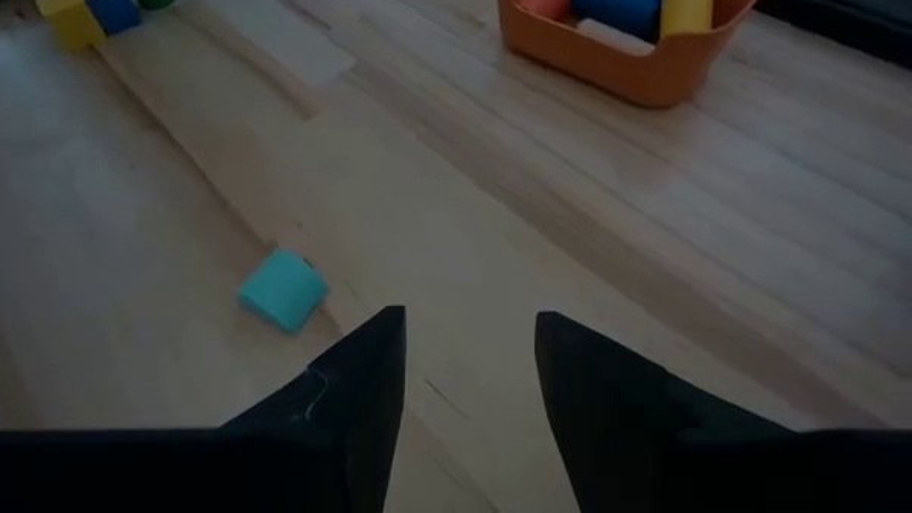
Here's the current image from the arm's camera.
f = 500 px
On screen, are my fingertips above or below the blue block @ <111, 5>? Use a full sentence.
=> In the camera image, the fingertips are below the blue block @ <111, 5>.
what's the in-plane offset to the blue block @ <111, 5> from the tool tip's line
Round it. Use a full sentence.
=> To center the blue block @ <111, 5> on the tool axis, the gripper moves 26 centimetres to the left and 10 centimetres up.
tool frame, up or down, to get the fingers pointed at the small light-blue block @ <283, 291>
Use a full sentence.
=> To aim directly at the small light-blue block @ <283, 291>, the end effector must shift, in its own frame, down.
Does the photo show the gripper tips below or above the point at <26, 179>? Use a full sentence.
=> The gripper tips appear below the point at <26, 179> in the photo.
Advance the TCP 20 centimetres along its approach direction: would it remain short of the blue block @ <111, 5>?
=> yes
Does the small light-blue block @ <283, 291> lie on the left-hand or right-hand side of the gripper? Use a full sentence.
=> The lateral correction needed for the small light-blue block @ <283, 291> is to the left.
